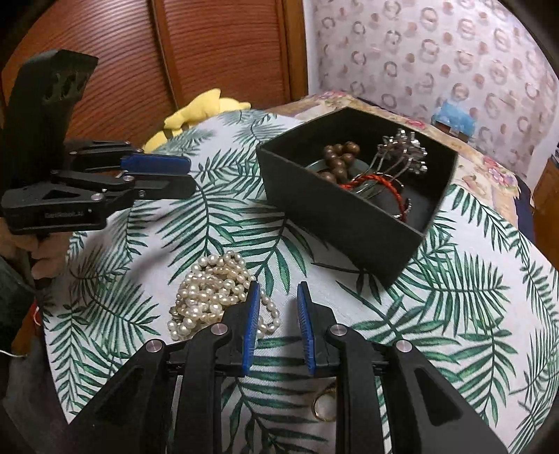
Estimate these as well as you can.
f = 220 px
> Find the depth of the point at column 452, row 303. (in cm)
Roughly 11.2 centimeters from the viewpoint.
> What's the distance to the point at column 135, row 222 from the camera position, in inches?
I'd estimate 8.0 inches.
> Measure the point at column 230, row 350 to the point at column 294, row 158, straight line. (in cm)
16.0 centimeters or so.
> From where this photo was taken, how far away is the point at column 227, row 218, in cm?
About 18.6 centimeters from the camera.
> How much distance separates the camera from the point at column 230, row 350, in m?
Somewhere near 0.071 meters.
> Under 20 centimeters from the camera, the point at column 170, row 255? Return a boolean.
True
